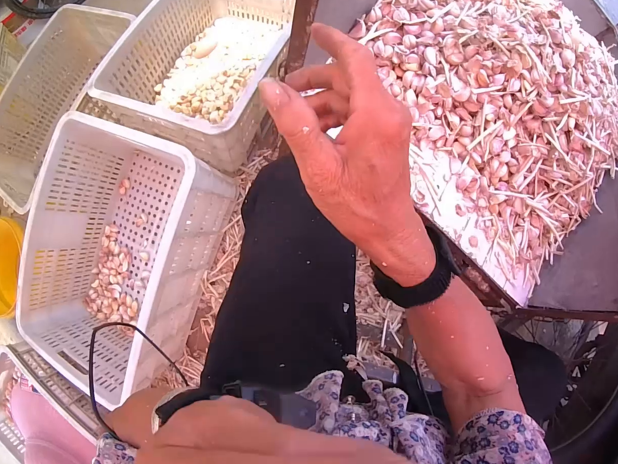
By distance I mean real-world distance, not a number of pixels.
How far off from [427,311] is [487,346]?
0.076 m

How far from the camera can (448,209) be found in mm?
476

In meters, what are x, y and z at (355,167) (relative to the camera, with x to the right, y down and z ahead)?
(0.023, -0.032, 0.152)

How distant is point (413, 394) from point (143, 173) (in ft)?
2.627

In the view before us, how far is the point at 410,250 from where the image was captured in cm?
17.5

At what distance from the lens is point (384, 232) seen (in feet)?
0.543

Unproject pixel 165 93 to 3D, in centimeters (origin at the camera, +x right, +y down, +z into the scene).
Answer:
(-38.6, -37.8, 72.7)

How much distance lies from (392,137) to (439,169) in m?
0.381

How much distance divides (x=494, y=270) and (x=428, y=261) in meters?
0.401

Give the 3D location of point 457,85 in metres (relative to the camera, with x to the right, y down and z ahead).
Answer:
(0.239, -0.232, 0.416)

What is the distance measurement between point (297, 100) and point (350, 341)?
323 millimetres

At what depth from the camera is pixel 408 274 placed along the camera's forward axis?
180 mm

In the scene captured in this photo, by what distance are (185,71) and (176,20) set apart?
0.496 ft

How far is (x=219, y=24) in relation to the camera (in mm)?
816

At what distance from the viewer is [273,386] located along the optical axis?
1.248 feet

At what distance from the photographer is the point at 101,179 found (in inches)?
26.14

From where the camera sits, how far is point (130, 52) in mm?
538

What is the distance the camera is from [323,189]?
0.159 m
